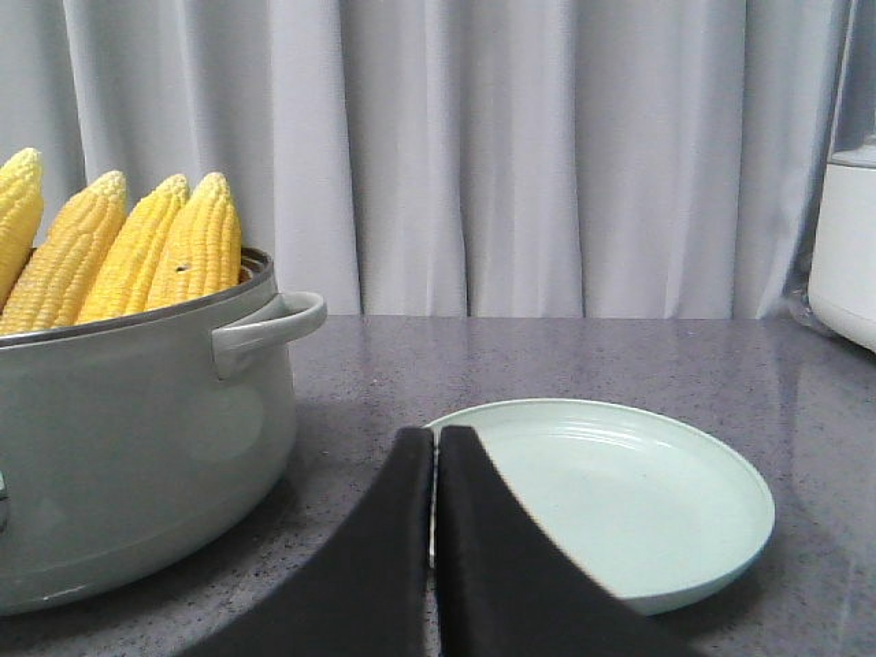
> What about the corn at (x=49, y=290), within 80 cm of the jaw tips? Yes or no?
Yes
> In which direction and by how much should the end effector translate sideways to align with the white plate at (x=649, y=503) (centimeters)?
I'd say 11.5 cm to the right.
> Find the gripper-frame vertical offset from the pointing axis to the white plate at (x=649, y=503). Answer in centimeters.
Go 15.9 cm down.
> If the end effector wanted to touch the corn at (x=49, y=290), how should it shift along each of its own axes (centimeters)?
Shift 22.2 cm to the left, 6.3 cm down and 27.5 cm forward.
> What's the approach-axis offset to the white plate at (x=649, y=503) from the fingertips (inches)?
7.9 in ahead.
